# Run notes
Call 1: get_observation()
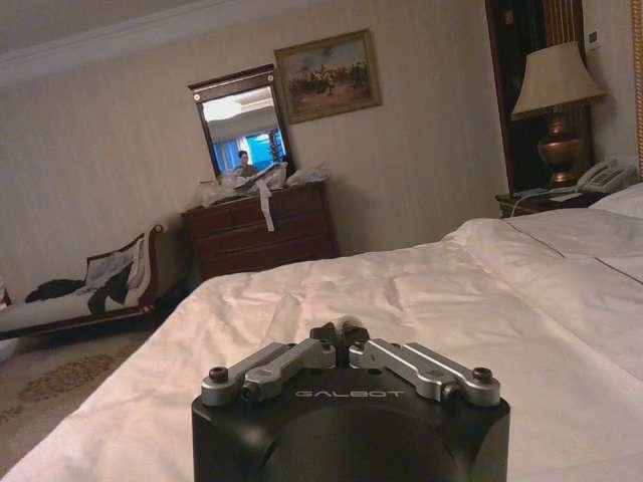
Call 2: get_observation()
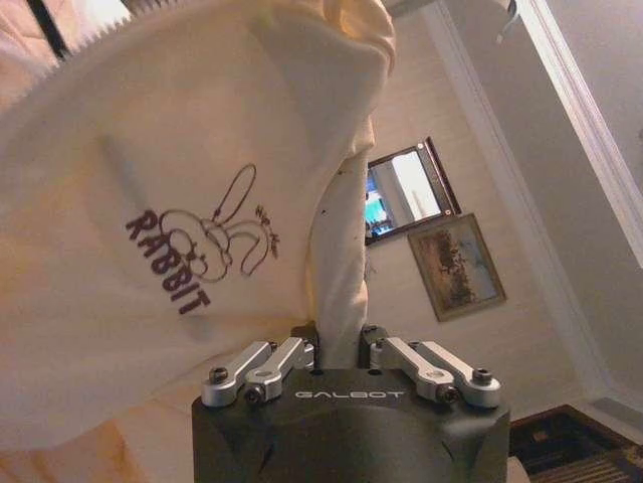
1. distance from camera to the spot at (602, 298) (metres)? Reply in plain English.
Maybe 2.96 m.
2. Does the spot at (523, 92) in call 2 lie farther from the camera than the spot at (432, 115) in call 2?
no
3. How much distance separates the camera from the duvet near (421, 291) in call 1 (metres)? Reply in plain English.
Looks like 1.11 m.
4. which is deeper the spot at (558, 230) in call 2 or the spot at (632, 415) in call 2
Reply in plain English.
The more distant is the spot at (558, 230) in call 2.
